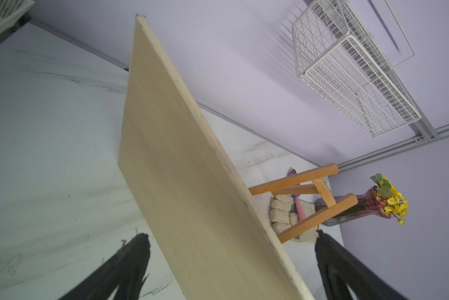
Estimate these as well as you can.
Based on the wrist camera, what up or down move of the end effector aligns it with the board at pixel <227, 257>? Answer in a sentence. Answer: In the wrist camera image, the vertical offset of the board at pixel <227, 257> from the gripper's pointing line is 74 mm down.
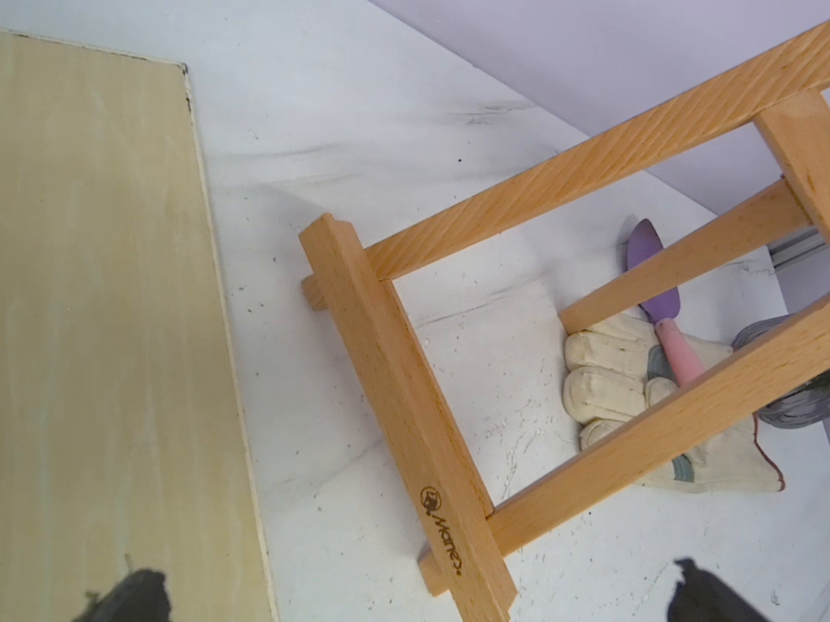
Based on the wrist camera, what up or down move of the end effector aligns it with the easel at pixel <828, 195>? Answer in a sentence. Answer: In the wrist camera image, the vertical offset of the easel at pixel <828, 195> from the gripper's pointing line is 37 mm up.
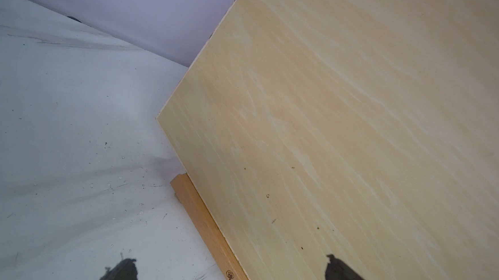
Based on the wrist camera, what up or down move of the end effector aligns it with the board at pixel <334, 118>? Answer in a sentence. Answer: In the wrist camera image, the vertical offset of the board at pixel <334, 118> from the gripper's pointing line is 44 mm up.
